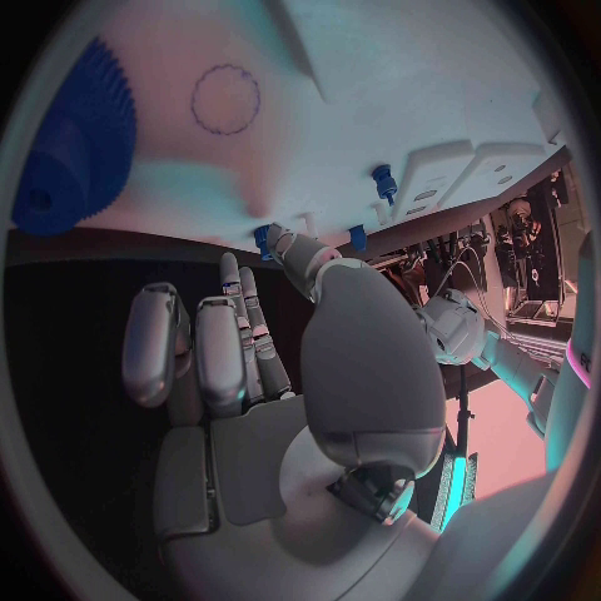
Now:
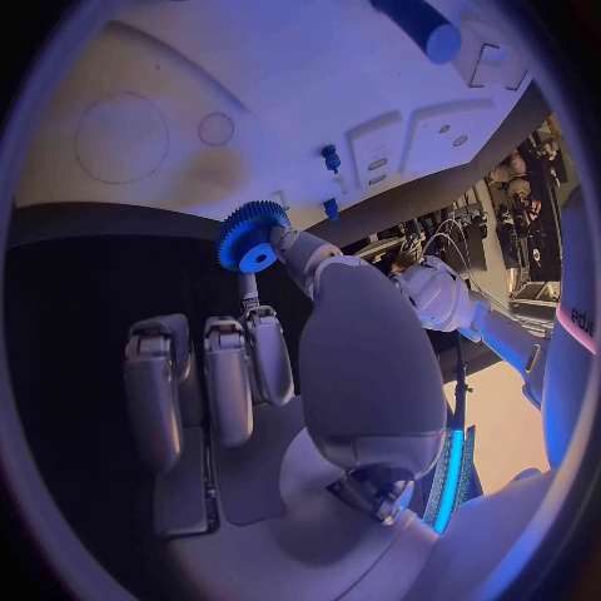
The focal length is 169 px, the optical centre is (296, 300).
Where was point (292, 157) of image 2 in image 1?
[337, 173]
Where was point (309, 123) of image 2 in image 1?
[377, 130]
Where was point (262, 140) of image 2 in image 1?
[305, 140]
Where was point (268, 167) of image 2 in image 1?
[302, 182]
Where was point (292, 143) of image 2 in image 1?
[344, 153]
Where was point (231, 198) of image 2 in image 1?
[241, 219]
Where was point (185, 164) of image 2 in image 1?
[173, 166]
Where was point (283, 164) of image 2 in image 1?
[322, 181]
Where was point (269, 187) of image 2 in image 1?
[296, 208]
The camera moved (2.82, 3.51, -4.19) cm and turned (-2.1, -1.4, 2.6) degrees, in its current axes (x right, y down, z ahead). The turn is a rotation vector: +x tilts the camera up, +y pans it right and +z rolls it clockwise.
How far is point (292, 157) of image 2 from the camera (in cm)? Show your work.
Same point in image 1: (337, 173)
Lens distortion: too large to triangulate
Estimated depth ≈ 13.1 cm
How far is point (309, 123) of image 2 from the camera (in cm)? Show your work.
Same point in image 1: (377, 130)
Lens distortion: too large to triangulate
Estimated depth ≈ 10.0 cm
